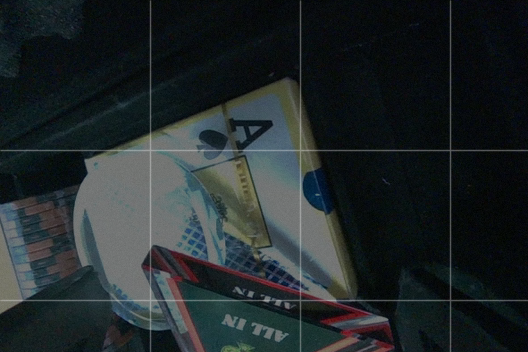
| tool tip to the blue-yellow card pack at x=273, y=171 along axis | 19 millimeters |
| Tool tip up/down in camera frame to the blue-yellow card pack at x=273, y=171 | up |
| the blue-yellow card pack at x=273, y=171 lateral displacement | 6 millimeters to the right |
